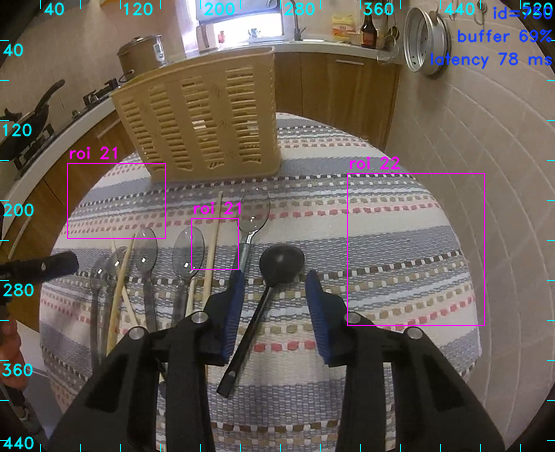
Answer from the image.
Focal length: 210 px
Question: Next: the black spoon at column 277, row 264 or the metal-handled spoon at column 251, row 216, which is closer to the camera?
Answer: the black spoon

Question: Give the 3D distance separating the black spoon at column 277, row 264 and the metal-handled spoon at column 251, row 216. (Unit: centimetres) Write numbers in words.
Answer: seven centimetres

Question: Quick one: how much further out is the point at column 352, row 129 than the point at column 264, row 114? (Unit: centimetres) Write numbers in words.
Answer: ninety-one centimetres

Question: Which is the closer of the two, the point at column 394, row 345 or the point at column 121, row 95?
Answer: the point at column 394, row 345

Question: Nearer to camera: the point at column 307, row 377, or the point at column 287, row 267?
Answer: the point at column 307, row 377

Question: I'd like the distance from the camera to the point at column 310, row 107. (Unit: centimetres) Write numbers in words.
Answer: one hundred seven centimetres

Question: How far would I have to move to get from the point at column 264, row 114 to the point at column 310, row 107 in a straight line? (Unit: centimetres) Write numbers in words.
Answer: one hundred six centimetres

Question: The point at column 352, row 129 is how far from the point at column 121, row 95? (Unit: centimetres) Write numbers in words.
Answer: one hundred twenty-one centimetres

